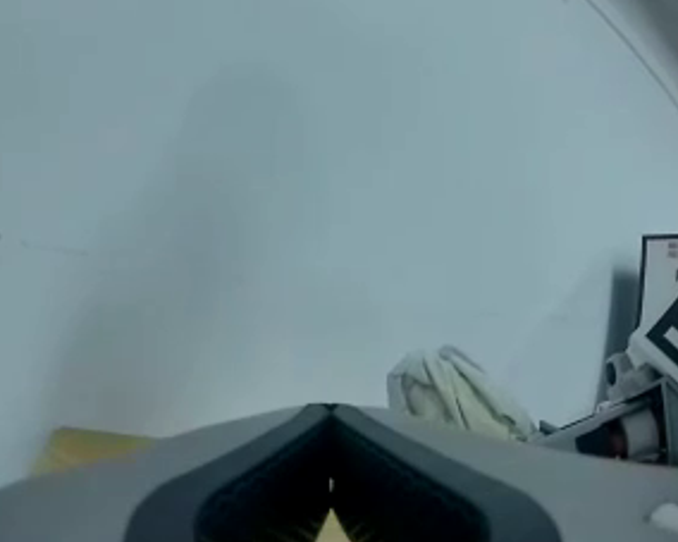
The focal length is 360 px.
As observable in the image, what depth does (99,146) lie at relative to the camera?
0.422 meters

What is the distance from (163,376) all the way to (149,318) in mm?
85

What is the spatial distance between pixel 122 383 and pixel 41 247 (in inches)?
8.59

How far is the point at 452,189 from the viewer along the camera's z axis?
0.672m

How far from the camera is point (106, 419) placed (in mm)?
447

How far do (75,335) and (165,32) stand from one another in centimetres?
46.4

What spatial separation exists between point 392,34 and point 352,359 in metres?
0.606

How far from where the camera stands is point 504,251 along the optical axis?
743 millimetres

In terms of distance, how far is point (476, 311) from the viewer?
714mm

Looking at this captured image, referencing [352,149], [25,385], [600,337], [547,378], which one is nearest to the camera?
[25,385]

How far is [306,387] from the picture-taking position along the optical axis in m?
0.567

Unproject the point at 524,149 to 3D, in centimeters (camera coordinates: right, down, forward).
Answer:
(43.9, -27.8, 76.6)

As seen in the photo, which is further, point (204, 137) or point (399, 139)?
point (399, 139)

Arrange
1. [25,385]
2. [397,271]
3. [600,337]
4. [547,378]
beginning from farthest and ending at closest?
[600,337] > [547,378] > [397,271] > [25,385]

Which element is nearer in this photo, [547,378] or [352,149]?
[352,149]

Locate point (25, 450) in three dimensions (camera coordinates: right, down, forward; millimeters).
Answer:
(-443, 272, 397)

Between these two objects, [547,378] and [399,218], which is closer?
[399,218]

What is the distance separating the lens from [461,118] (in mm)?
678

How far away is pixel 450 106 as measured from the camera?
66.5cm

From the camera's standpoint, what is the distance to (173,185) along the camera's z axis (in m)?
0.469

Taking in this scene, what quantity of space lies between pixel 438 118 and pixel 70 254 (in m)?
0.668

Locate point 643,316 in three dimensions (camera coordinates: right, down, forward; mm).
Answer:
(863, 151, 864)

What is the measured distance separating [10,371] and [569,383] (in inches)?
47.39
